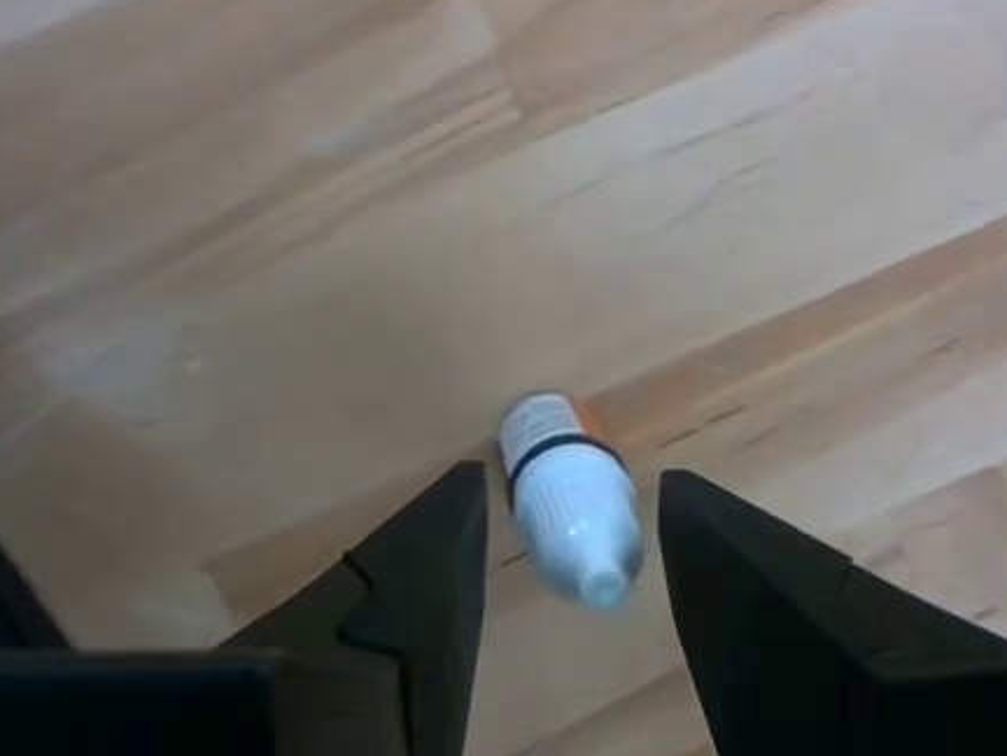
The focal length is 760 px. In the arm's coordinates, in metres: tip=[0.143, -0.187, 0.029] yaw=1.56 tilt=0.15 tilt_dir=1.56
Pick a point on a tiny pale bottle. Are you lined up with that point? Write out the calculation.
Tiny pale bottle: at (569, 509)
Spot straight below the gripper: (575, 496)
Error right in the image ≈ -0.003 m
Error up in the image ≈ 0.005 m
Image right, in the arm's axes = (cos(yaw), sin(yaw)) = (cos(1.56), sin(1.56)) = (0.011, 1.000)
Image up, in the arm's axes = (-sin(yaw), cos(yaw)) = (-1.000, 0.011)
Move = error right · image right + error up · image up = -0.003 · (0.011, 1.000) + 0.005 · (-1.000, 0.011) = (-0.005, -0.003) m
New position = tip + move = (0.143, -0.187) + (-0.005, -0.003) = (0.138, -0.190) m
Length of the move = √((-0.005)² + (-0.003)²) = 0.006 m
Lined up (within 0.02 m)? 0.006 < 0.02, so yes
